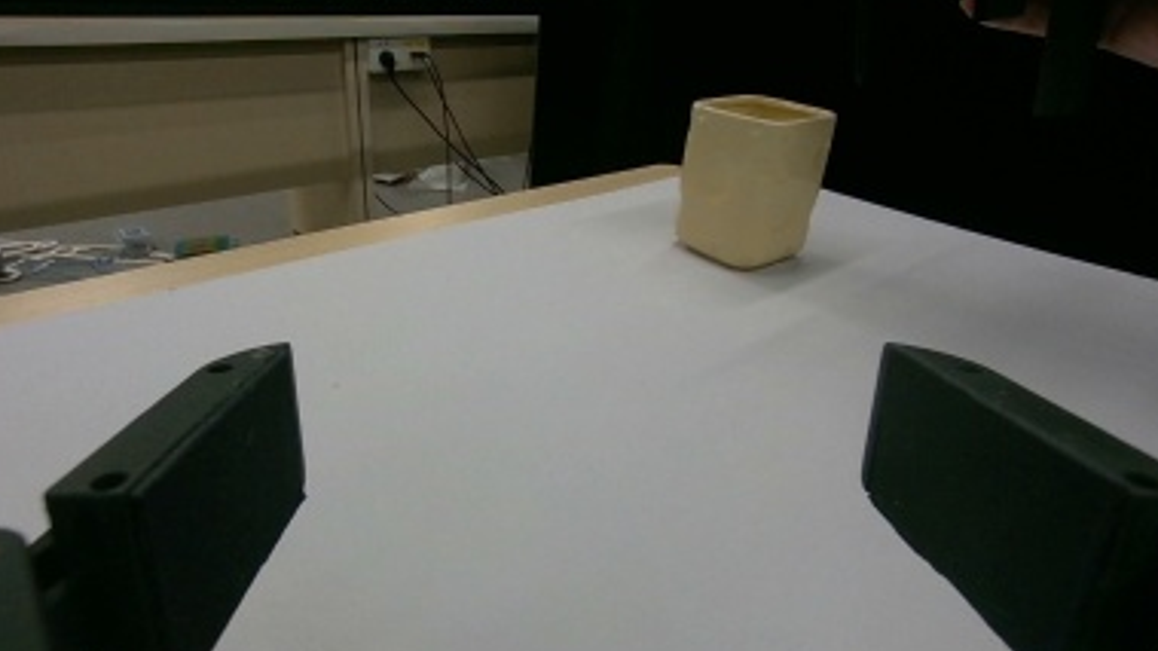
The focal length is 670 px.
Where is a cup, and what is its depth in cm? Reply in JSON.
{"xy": [759, 139], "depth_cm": 44.5}
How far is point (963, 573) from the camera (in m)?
0.085
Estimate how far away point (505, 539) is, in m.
0.255
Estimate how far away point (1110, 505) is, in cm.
6.6
